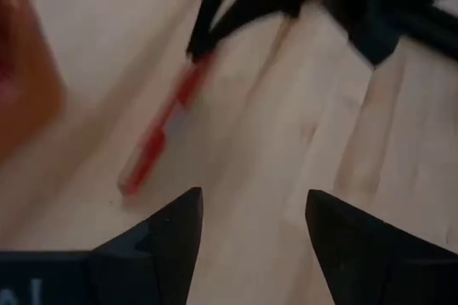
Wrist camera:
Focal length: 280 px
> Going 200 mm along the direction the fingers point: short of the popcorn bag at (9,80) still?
no
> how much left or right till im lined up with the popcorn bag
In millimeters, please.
173 mm left
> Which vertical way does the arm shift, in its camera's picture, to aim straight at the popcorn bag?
up
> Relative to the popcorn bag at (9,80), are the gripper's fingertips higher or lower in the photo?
lower
